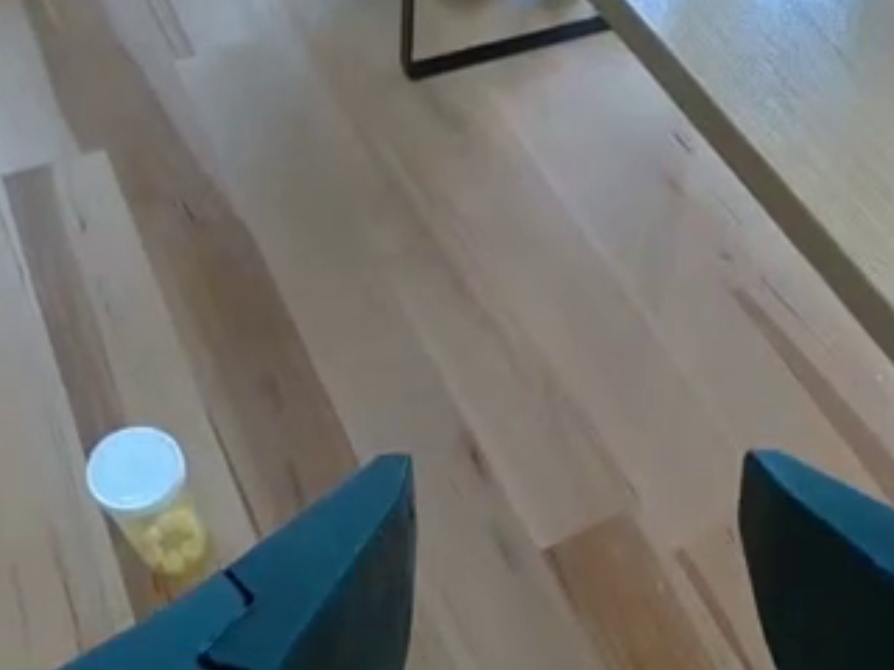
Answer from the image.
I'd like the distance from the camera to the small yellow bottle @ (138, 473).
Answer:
0.258 metres
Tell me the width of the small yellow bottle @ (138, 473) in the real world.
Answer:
0.022 metres
